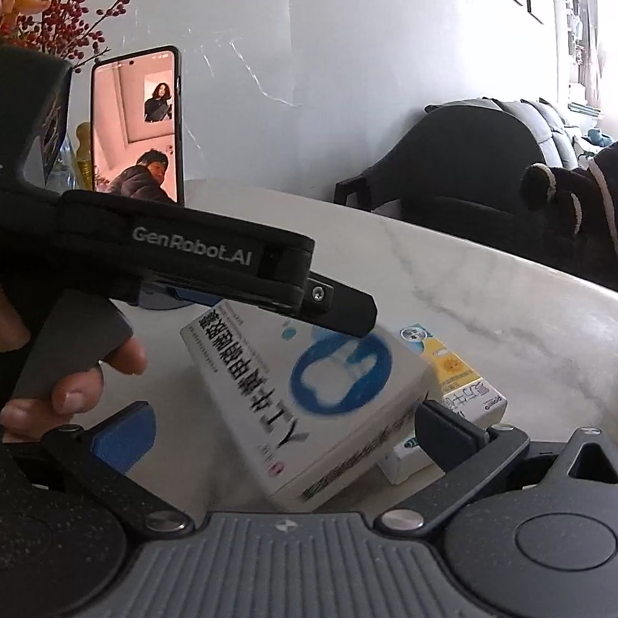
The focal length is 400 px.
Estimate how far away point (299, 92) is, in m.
0.78
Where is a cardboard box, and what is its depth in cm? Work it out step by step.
Position in the image: (313, 403)
Opposite edges: (229, 430), (384, 329)
Size in pixels = √((384 − 229)² + (430 − 329)²) = 185 px
True size ≈ 7.9 cm
Distance from the camera = focal length × true size ÷ size in pixels = 400 × 7.9 ÷ 185 = 17.1 cm
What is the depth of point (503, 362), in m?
0.23
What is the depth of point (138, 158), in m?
0.27
